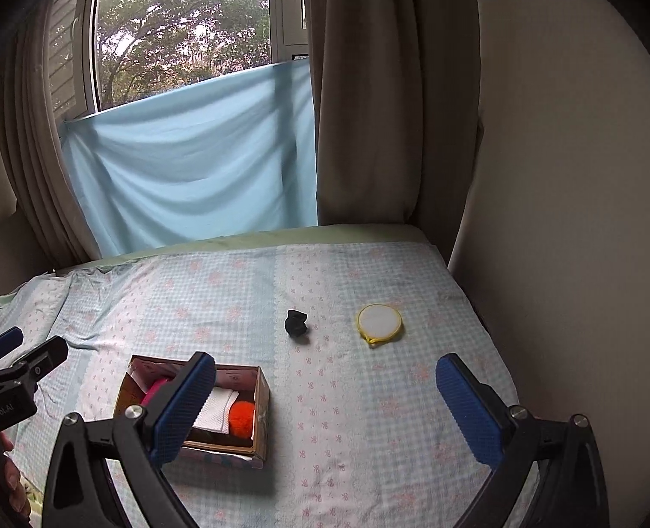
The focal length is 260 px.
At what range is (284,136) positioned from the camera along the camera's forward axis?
0.974m

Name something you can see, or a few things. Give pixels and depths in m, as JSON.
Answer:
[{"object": "scrunchie", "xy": [297, 323], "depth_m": 0.610}, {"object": "box", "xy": [261, 416], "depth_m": 0.399}]

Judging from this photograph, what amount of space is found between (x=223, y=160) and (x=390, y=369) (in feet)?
3.263

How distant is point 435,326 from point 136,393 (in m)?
0.744

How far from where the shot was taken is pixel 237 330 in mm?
635

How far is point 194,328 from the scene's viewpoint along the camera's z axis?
2.085 feet

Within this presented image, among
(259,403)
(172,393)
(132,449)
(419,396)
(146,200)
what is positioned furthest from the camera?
(146,200)

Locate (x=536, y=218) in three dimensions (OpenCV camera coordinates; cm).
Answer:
(58.1, -13.6, 54.1)

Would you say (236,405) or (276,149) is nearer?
(236,405)

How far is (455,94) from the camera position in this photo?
664mm

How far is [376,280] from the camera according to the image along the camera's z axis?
2.479 ft

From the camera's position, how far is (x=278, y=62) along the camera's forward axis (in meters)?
0.780

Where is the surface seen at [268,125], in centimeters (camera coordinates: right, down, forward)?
(-22.3, -55.9, 93.2)

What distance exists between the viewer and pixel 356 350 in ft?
1.915

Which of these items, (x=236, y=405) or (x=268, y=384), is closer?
(x=236, y=405)

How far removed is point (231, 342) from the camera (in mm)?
607

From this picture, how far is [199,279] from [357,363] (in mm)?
559

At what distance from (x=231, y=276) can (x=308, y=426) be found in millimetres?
510
